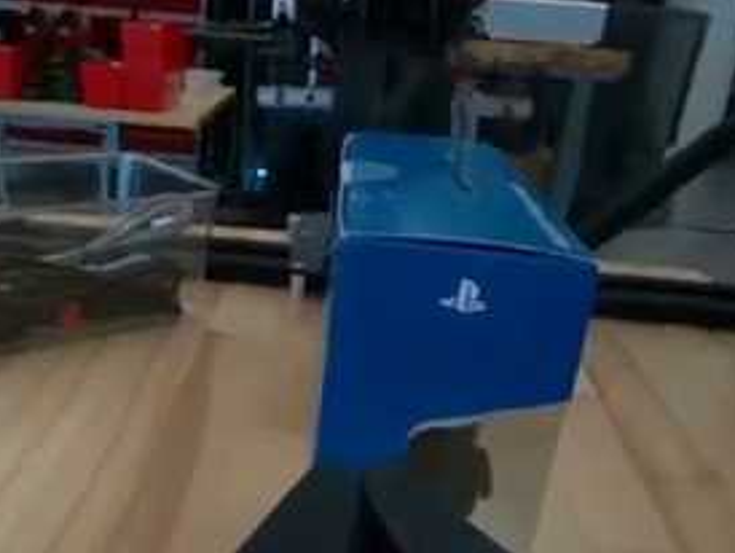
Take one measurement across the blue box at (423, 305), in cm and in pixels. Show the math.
True span: about 6.5 cm
Endpoints: (328, 296), (587, 322)
Span in pixels = sqrt((587 - 328)^2 + (322 - 296)^2) = 260 px
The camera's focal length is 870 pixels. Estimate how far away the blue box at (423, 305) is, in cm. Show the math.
Distance from the camera = focal length * true span / span in pixels = 870 * 6.5 / 260 = 21.8 cm
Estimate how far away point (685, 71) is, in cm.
285.9
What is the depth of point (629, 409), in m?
0.582
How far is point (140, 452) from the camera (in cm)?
48.0
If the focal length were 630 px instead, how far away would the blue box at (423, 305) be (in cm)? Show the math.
Distance from the camera = focal length * true span / span in pixels = 630 * 6.5 / 260 = 15.8 cm
